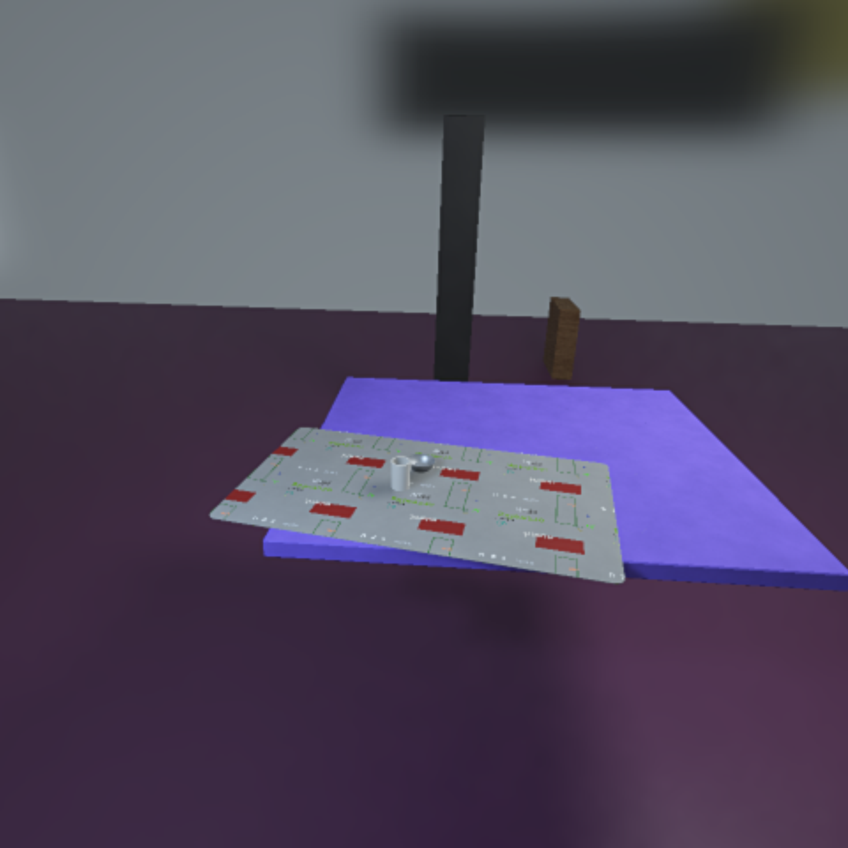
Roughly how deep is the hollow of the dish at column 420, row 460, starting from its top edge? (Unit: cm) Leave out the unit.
1.4
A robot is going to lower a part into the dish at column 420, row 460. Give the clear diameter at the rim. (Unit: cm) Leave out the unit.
5.1
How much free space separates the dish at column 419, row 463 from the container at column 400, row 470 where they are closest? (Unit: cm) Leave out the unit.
3.8
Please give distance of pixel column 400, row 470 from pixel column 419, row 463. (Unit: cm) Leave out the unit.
11.4
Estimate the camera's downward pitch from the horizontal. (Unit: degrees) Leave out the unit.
23
